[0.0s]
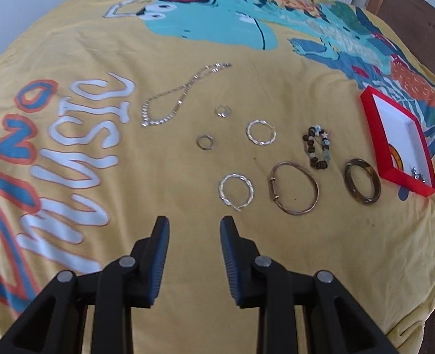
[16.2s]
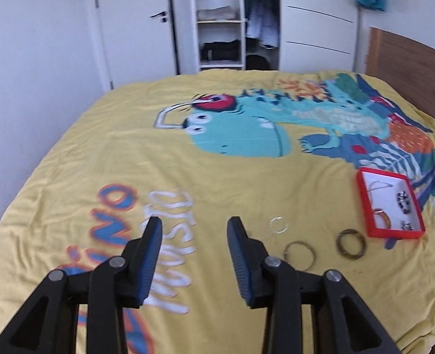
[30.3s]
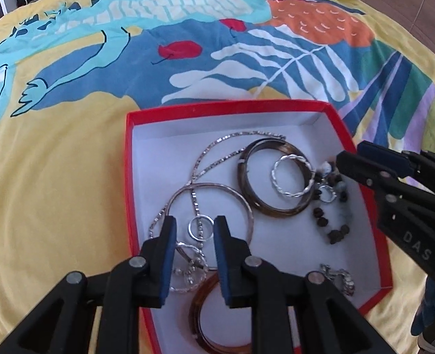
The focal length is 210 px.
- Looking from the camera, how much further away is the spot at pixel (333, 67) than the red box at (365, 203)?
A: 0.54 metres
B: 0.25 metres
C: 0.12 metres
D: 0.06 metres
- C
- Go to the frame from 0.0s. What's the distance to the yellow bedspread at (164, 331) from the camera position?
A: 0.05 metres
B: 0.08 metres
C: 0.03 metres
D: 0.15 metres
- D
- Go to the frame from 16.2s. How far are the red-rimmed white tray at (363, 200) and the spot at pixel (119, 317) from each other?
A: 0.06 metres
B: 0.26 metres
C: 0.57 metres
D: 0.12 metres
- C
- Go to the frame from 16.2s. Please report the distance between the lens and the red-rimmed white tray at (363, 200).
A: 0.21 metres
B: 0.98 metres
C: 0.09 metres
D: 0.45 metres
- D
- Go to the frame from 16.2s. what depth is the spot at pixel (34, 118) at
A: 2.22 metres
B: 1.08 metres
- B
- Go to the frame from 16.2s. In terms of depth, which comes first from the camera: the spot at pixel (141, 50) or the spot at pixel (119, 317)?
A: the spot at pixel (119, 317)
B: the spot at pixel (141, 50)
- A
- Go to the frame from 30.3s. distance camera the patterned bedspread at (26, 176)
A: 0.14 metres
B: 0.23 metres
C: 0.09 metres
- A
